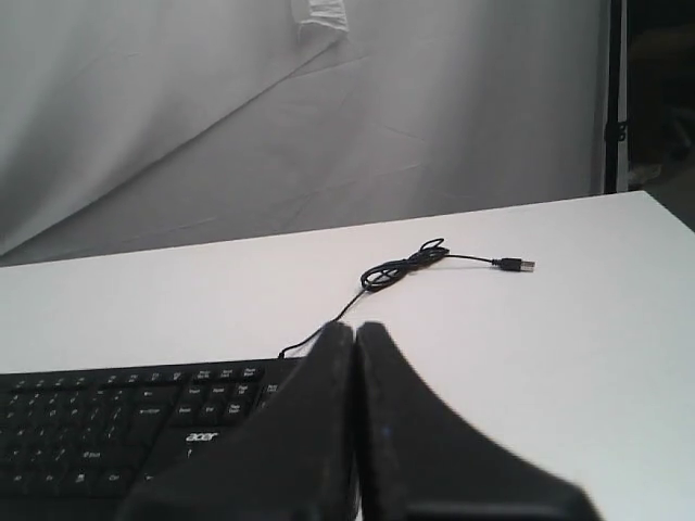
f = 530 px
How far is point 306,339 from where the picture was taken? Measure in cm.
47.1cm
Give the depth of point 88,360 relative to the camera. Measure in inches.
19.8in
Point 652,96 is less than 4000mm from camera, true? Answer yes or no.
yes
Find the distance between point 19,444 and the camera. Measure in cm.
38.9cm
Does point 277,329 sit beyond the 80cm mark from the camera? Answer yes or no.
no
